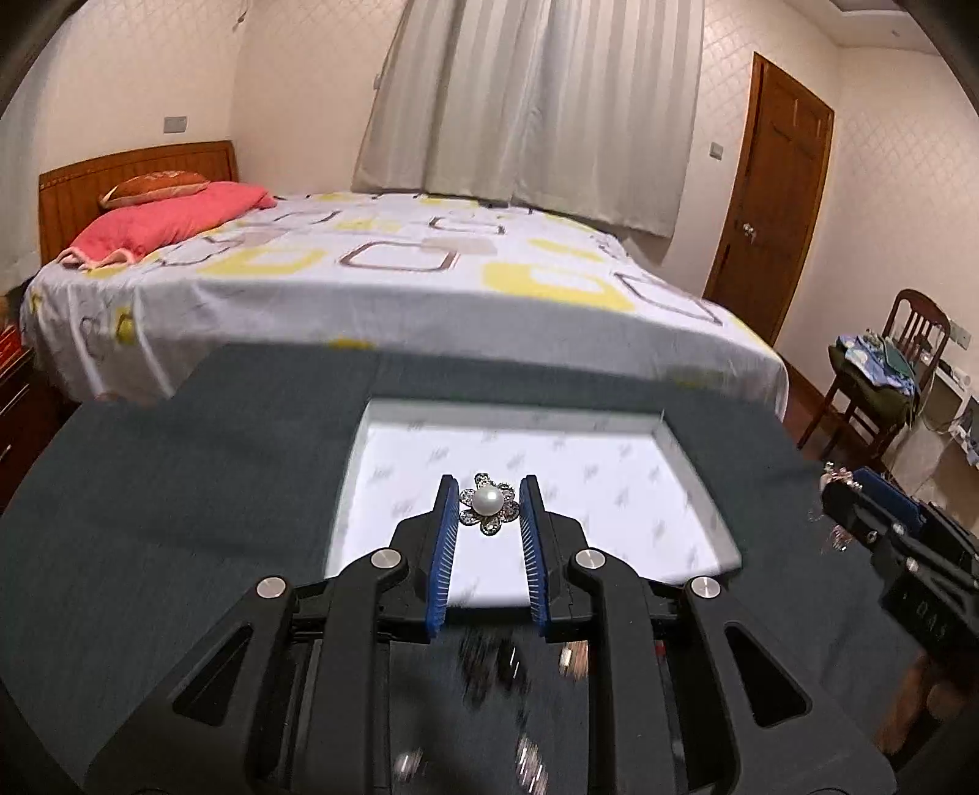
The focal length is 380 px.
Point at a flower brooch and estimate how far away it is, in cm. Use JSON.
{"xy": [491, 503], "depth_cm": 12.4}
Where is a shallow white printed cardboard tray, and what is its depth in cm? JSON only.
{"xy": [617, 473], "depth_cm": 36.0}
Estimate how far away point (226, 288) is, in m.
0.512
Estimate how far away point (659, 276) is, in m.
1.949
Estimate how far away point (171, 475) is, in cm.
25.5
